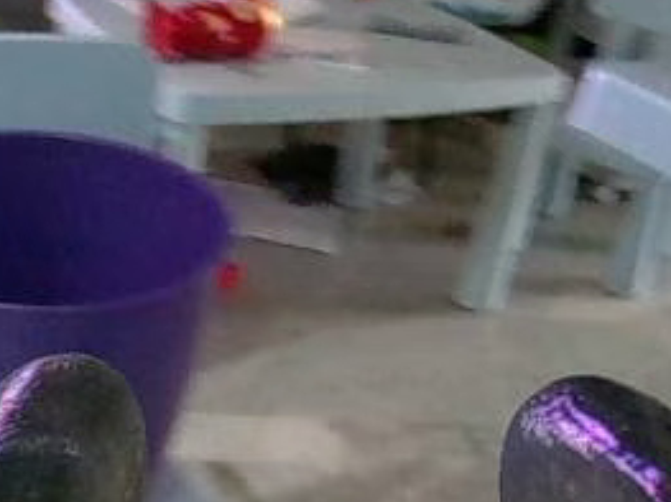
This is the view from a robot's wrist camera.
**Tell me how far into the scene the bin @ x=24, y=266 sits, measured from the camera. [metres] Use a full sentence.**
The depth of the bin @ x=24, y=266 is 0.873 m.

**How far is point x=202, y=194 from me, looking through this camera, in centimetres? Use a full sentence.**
The camera is separated from point x=202, y=194 by 82.2 cm.

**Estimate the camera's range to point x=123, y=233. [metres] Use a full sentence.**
The distance between the lens and point x=123, y=233 is 0.871 m.

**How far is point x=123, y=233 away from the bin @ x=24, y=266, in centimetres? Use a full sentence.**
From point x=123, y=233 to the bin @ x=24, y=266 it is 9.1 cm.

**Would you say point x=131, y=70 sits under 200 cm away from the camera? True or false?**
true

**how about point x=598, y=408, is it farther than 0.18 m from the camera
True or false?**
false

